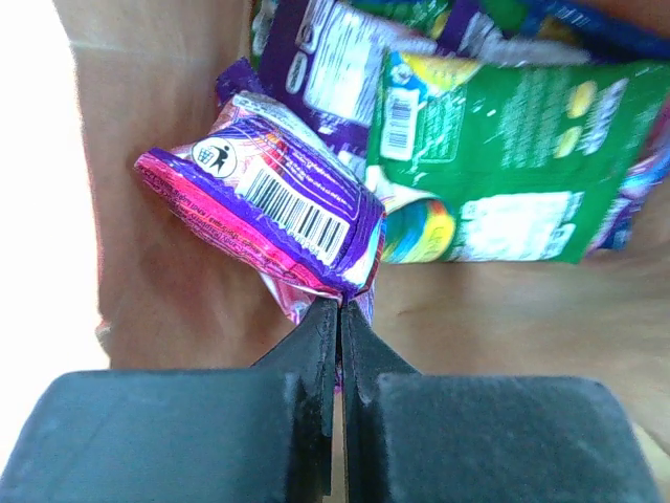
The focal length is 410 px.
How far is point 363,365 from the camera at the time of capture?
8.5 centimetres

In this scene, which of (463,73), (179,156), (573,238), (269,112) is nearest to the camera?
(179,156)

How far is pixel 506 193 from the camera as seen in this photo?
9.78 inches

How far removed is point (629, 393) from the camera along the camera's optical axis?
0.217 metres

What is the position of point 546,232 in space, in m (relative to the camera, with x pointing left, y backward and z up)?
(-0.141, -0.280, 0.016)

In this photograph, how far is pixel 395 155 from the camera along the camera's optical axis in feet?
0.745

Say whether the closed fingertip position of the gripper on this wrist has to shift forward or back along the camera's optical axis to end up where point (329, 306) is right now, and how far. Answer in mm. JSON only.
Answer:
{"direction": "back", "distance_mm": 27}

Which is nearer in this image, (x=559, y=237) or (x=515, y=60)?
(x=515, y=60)

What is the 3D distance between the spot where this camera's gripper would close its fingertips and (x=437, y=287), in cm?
16.2

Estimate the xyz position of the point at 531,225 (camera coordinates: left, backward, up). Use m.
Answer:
(-0.127, -0.273, 0.020)

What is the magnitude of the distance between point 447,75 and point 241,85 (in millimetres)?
114

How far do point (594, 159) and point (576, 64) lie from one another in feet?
0.189

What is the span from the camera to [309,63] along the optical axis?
0.732 feet

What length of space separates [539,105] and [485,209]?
65 millimetres

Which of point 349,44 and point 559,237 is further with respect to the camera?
point 559,237

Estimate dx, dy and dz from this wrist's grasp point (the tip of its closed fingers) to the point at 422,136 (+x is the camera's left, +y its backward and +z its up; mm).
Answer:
(-45, -73, 83)

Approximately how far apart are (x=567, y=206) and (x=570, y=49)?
9.3 cm

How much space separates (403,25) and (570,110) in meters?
0.104

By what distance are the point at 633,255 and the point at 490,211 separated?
0.146m

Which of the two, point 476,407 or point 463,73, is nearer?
point 476,407

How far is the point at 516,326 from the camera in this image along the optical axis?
27.1 centimetres

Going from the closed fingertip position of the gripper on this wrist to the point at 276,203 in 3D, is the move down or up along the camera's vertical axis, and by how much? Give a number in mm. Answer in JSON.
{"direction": "up", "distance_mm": 33}

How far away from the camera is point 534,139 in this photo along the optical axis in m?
0.231

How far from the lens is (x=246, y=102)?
5.17 inches

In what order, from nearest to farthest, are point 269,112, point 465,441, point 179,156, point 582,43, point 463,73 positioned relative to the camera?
1. point 465,441
2. point 179,156
3. point 269,112
4. point 463,73
5. point 582,43

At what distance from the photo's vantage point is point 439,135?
223 mm

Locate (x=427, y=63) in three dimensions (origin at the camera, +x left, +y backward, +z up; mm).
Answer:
(-45, -213, 100)
